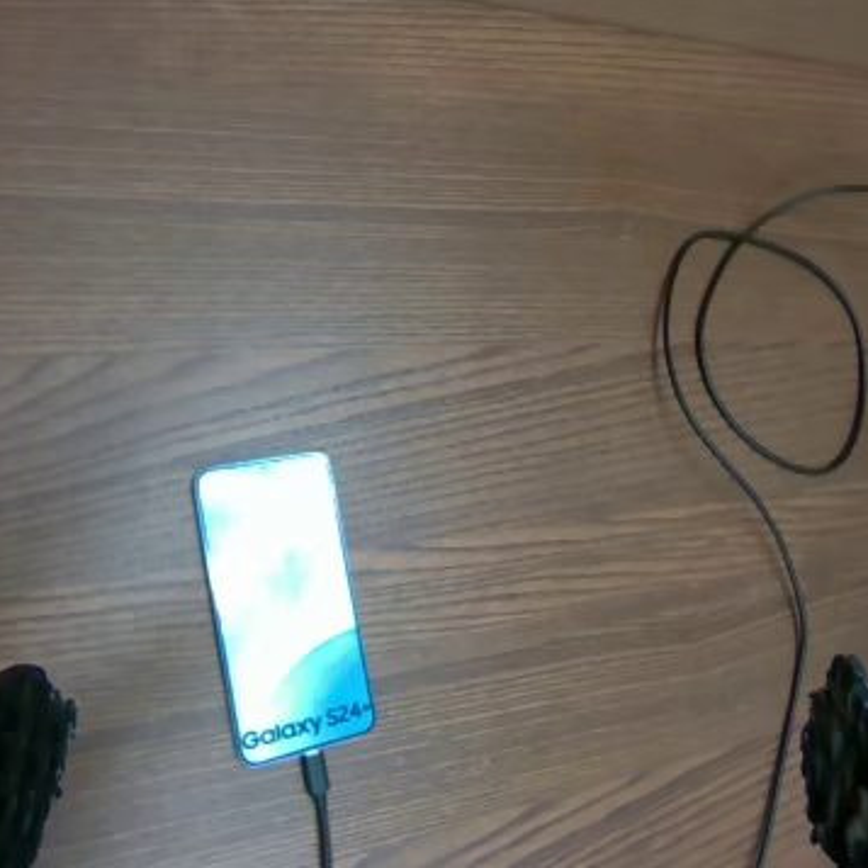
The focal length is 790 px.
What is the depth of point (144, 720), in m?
0.399
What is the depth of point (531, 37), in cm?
57.7
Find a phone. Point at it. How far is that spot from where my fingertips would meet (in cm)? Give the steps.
Where the fingertips would meet: at (439, 711), depth ≈ 9.5 cm
Phone: at (275, 550), depth ≈ 43.1 cm
Ahead = object depth - fingertip depth = 43.1 - 9.5 = 33.6 cm
Right of the fingertips ≈ -9.2 cm
Down from the fingertips ≈ 3.1 cm
Straight-line distance = sqrt(ahead^2 + right^2 + down^2) = sqrt(33.6^2 + (-9.2)^2 + 3.1^2) = 35.0 cm
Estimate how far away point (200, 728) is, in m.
0.408
